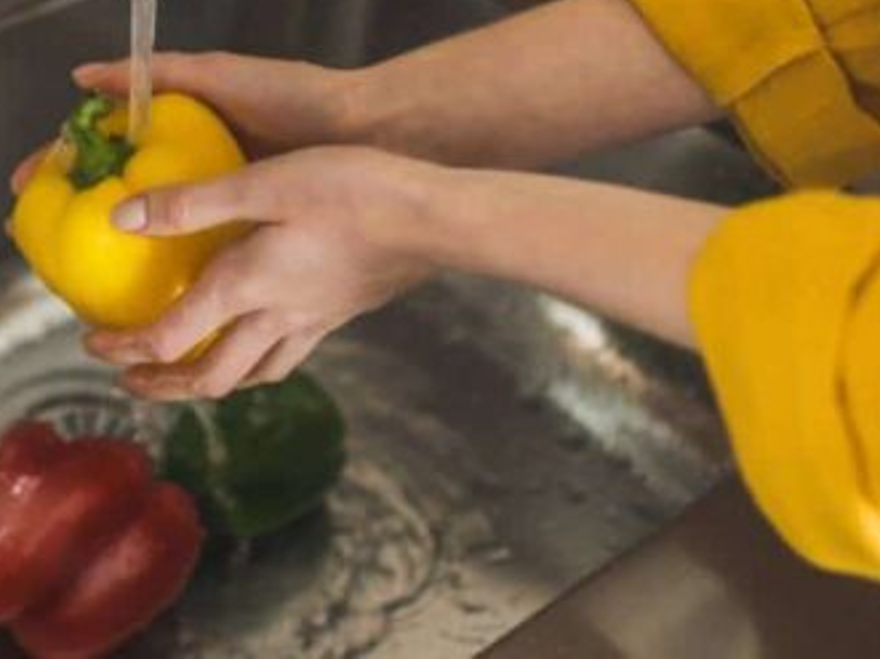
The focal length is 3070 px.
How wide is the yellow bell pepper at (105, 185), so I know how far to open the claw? 8.5 centimeters
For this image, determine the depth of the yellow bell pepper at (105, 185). 110.4 centimeters
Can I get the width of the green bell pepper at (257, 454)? 7.5 centimeters
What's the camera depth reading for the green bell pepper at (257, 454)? 126.9 centimeters
